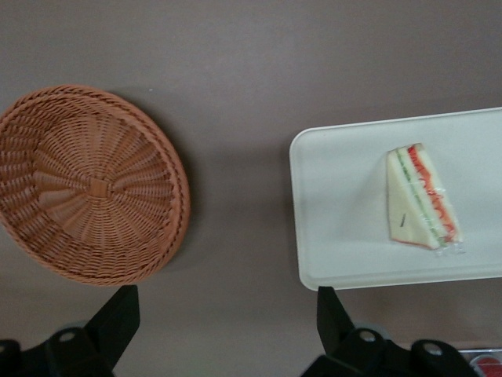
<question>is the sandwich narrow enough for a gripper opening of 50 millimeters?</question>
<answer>No</answer>
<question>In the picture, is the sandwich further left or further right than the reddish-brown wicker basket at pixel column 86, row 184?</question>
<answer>right</answer>
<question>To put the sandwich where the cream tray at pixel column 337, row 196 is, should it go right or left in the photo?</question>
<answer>left</answer>
